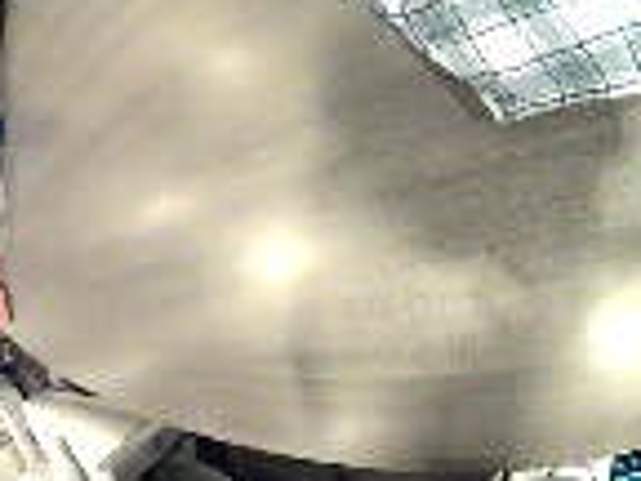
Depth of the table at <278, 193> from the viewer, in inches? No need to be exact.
11 inches
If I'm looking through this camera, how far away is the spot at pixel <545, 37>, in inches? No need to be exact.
7 inches
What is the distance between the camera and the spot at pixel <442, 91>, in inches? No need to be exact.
8 inches
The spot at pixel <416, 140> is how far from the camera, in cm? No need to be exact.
22 centimetres
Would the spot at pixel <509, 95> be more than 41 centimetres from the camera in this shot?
no
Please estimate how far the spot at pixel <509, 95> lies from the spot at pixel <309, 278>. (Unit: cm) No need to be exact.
20 centimetres
